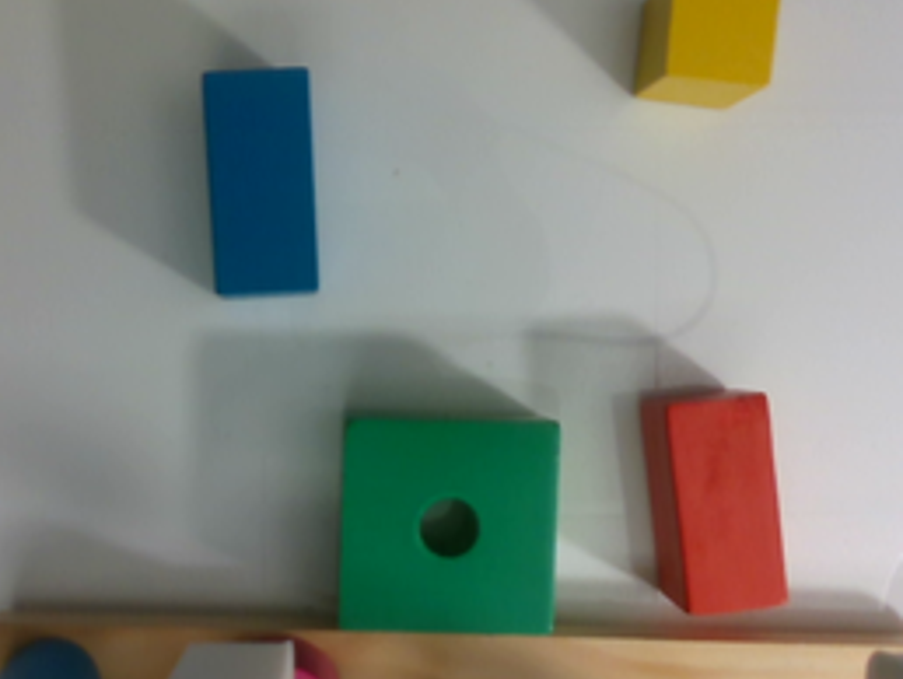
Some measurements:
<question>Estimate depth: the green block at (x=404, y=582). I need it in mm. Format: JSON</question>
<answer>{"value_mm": 297}</answer>
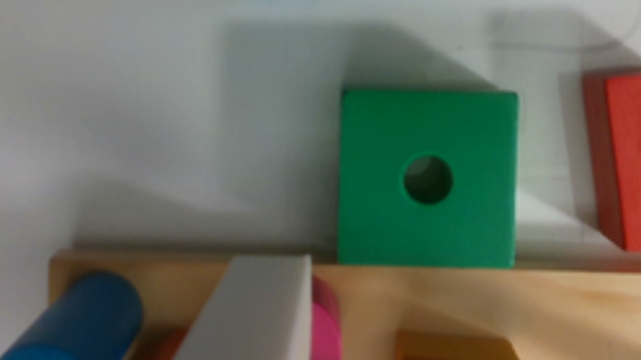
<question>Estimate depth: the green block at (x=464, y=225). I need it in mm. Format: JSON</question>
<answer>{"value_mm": 266}</answer>
